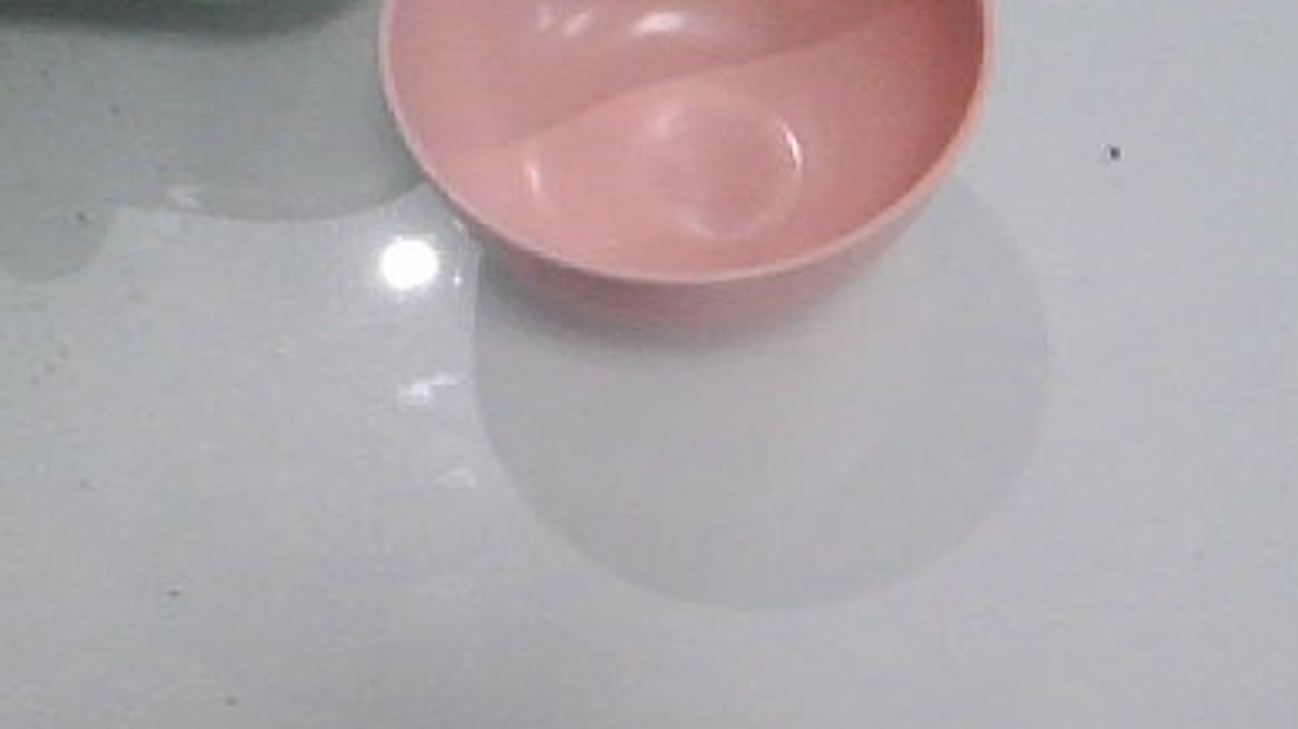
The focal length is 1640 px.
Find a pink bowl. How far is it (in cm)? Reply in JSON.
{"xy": [684, 31], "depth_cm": 40.4}
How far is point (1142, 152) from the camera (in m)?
0.415
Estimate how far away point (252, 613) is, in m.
0.362
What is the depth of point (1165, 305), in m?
0.394
